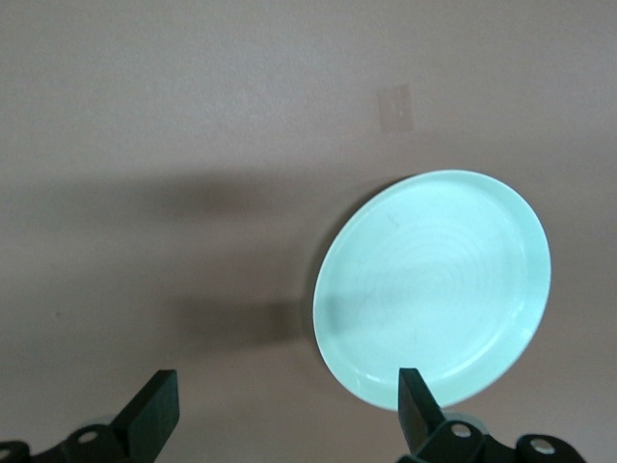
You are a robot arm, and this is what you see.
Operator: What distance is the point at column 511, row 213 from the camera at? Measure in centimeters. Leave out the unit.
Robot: 26.9
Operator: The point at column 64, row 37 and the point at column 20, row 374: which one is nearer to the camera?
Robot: point at column 64, row 37
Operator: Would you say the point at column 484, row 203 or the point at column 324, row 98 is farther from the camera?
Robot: point at column 484, row 203
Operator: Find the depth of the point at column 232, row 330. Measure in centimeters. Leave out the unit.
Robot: 25.5
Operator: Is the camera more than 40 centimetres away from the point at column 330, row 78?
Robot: No.
